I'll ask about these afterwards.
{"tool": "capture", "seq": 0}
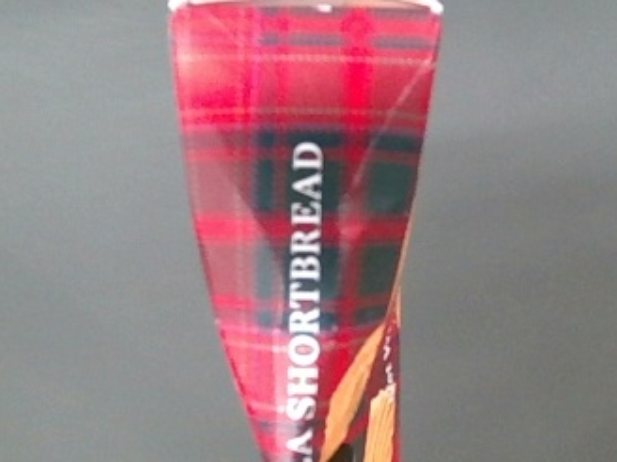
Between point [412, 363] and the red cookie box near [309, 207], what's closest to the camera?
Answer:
The red cookie box near [309, 207].
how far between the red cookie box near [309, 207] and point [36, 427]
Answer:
About 59.8 cm.
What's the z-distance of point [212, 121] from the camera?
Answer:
About 11.1 cm.
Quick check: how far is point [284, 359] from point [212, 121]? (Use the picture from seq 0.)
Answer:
About 3.8 cm.
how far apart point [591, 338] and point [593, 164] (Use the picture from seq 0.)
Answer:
About 15.0 cm.
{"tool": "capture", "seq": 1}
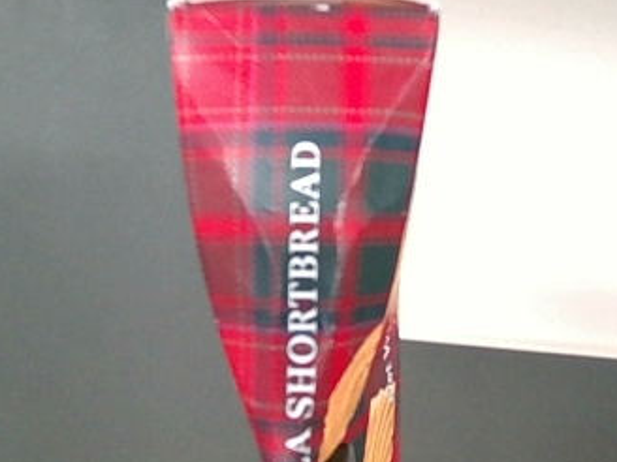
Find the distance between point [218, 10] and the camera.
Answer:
About 11.0 cm.
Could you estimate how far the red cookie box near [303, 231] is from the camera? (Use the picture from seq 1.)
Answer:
About 11.2 cm.
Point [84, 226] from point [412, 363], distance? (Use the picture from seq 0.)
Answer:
About 29.2 cm.
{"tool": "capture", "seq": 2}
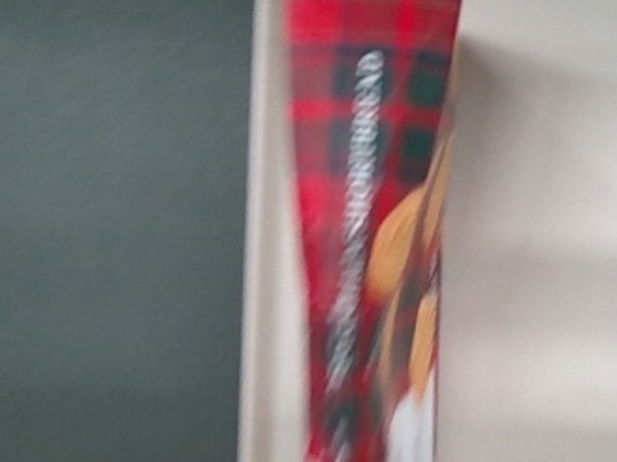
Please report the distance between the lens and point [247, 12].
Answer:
About 26.6 cm.
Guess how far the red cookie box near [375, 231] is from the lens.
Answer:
About 16.2 cm.
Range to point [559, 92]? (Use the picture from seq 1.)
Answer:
About 46.8 cm.
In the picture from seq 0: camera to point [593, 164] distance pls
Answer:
About 57.5 cm.
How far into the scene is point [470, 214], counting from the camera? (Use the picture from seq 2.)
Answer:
About 26.1 cm.
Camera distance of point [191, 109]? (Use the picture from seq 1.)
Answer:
About 11.4 cm.
